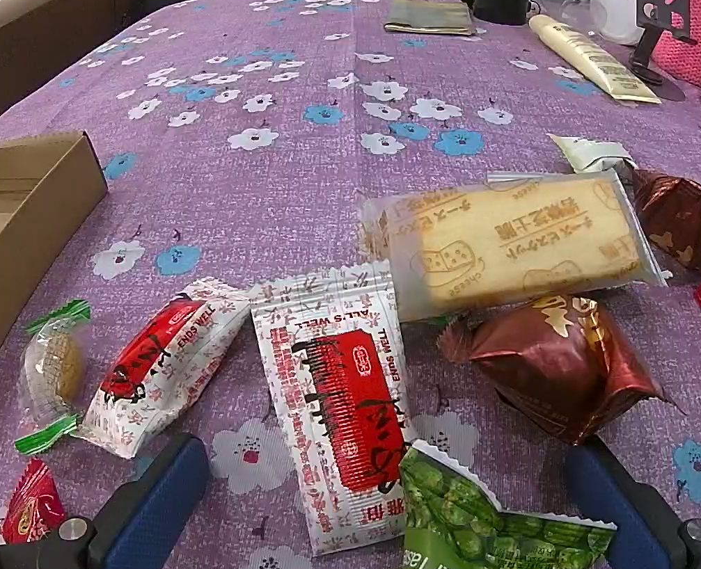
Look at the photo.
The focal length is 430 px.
how far away is point column 665, row 51 from the camera in this shot
Use cm. A rough figure will do.
29 centimeters
Camera-to-point column 641, row 26 range? Use cm. A rough figure will do.
24 centimeters
What's the distance to point column 41, row 169 from the camera position? Use cm. A rough figure will do.
19 centimeters
